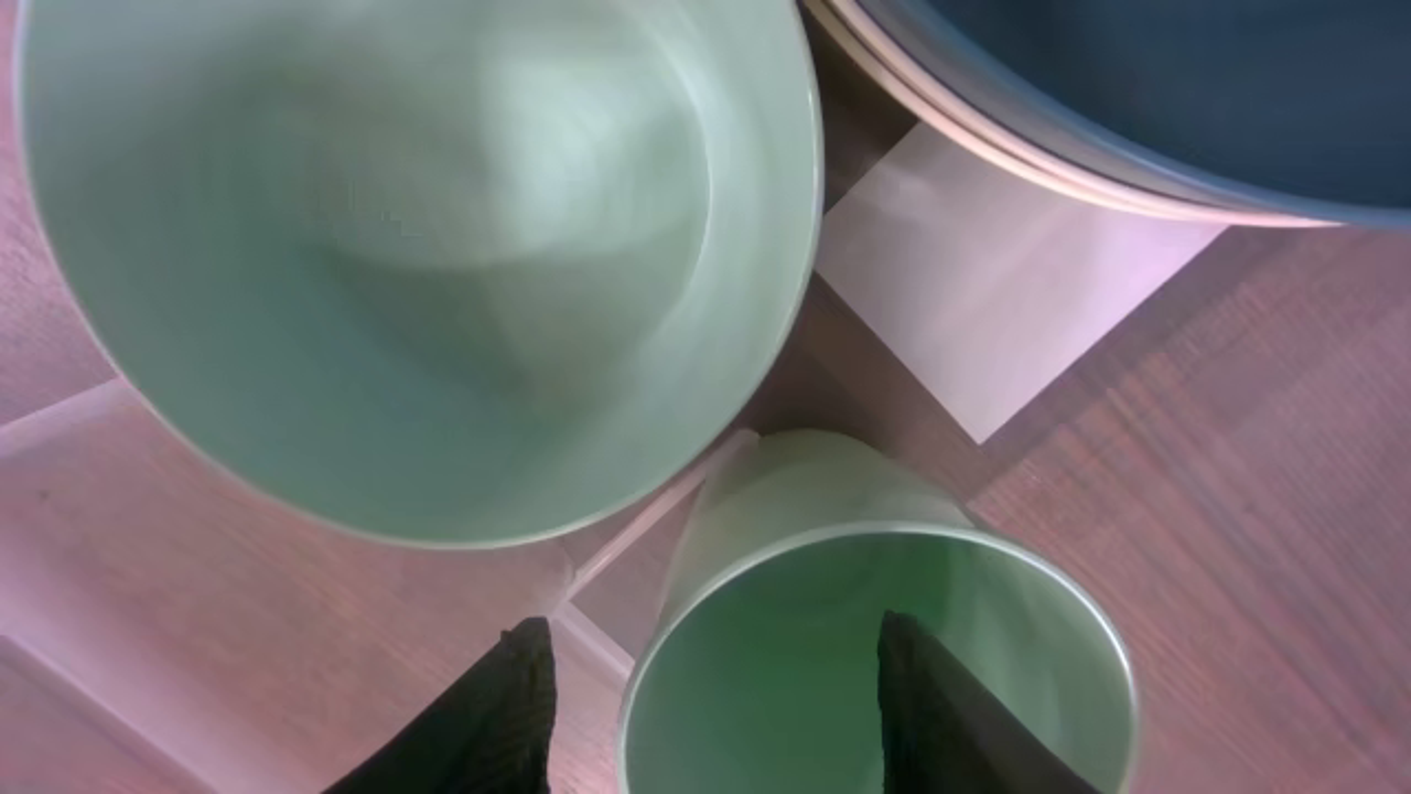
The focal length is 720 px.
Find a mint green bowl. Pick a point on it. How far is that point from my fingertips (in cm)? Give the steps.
Where the fingertips would meet: at (697, 657), depth ~ 9.5 cm
Mint green bowl: at (428, 217), depth ~ 15.2 cm
Forward = object depth - fingertip depth = 15.2 - 9.5 = 5.7 cm
Right of the fingertips ~ -5.8 cm
Down from the fingertips ~ -7.3 cm
Distance = sqrt(forward**2 + right**2 + down**2) = sqrt(5.7**2 + (-5.8)**2 + (-7.3)**2) = 10.9 cm
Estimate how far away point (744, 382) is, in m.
0.122
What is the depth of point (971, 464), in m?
0.193
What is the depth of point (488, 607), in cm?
20.3
